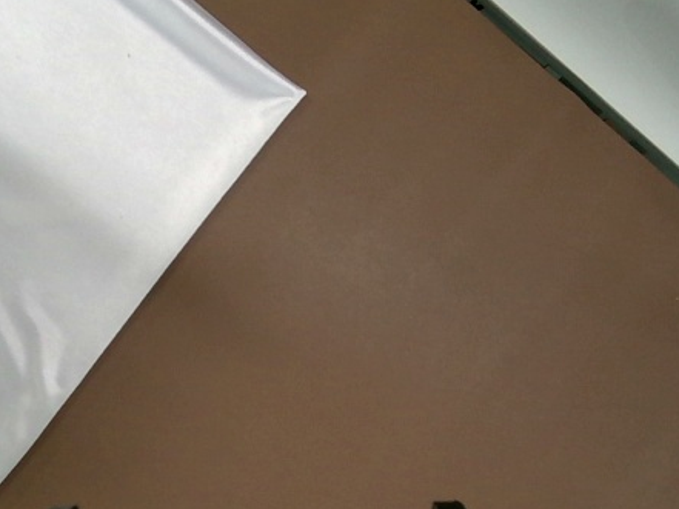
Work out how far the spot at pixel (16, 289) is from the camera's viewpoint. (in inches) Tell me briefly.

Its depth is about 21 in.

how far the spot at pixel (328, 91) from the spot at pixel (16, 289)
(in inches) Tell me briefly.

The distance is about 14 in.

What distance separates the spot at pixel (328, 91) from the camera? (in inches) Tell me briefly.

I'd estimate 23 in.

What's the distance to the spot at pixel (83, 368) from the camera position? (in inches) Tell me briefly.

The camera is 22 in from the spot at pixel (83, 368).

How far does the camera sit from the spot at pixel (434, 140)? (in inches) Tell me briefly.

The spot at pixel (434, 140) sits about 24 in away.

